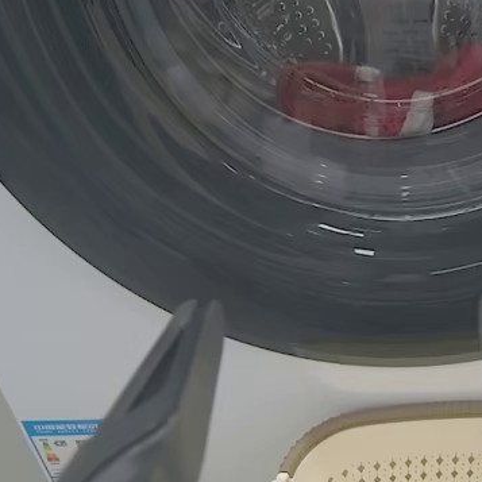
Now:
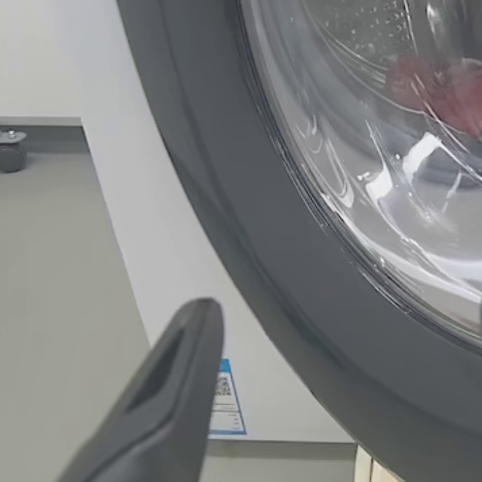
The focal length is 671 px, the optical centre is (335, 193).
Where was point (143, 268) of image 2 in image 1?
out of view
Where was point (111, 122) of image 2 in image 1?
out of view
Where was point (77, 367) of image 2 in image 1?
out of view
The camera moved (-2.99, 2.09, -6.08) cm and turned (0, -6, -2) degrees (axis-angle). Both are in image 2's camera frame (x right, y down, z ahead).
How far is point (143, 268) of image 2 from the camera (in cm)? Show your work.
Same point in image 1: out of view, so can't triangulate
Depth by eye ~ 50.1 cm
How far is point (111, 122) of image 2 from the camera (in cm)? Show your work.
Same point in image 1: out of view, so can't triangulate
Depth by eye ~ 43.5 cm
